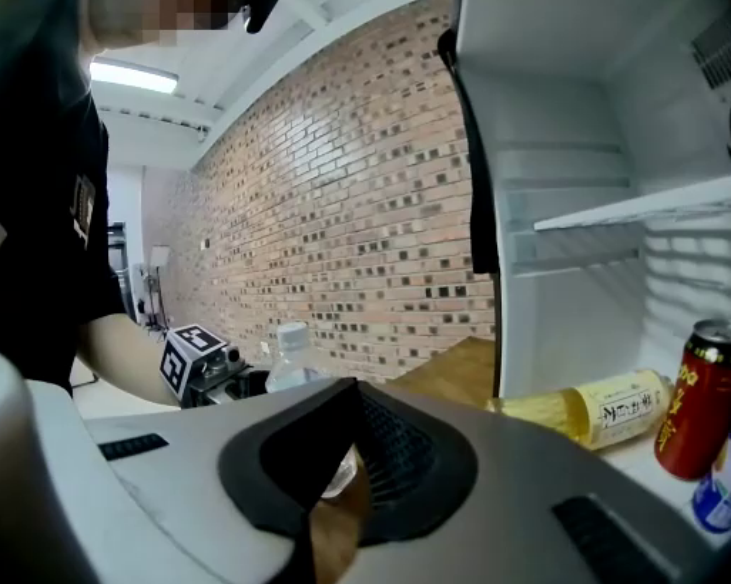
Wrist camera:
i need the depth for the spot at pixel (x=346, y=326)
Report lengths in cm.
Close to 134.2 cm.

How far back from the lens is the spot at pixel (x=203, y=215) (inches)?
Roughly 86.0 in from the viewpoint.

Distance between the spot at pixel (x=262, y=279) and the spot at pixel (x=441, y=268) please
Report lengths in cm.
roughly 144.1 cm

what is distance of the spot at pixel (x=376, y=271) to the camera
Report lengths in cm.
115.1 cm or so.

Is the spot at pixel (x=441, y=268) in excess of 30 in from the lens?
Yes

